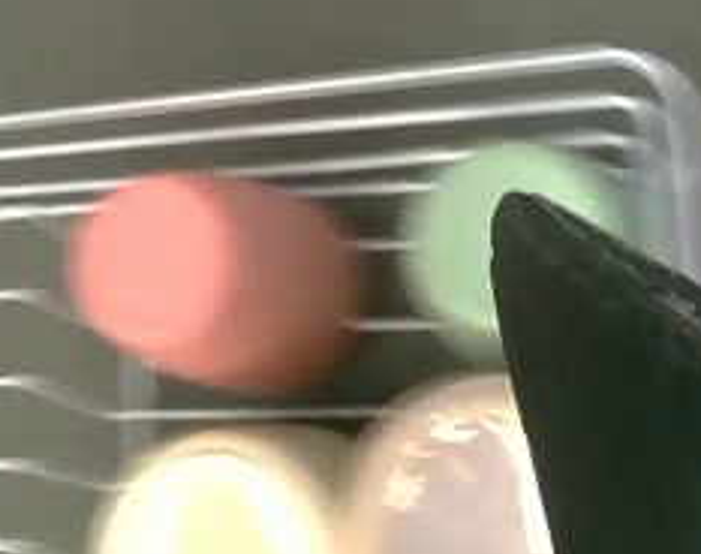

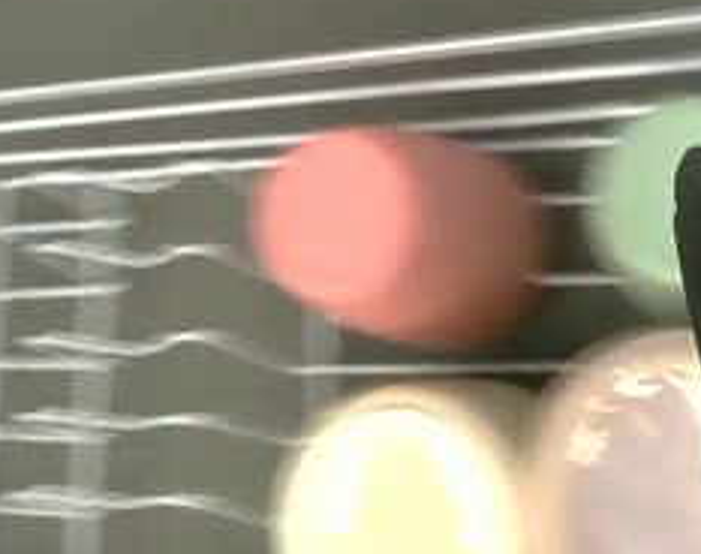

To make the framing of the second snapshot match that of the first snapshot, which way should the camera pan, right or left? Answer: Right
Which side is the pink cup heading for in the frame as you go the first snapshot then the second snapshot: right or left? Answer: Right
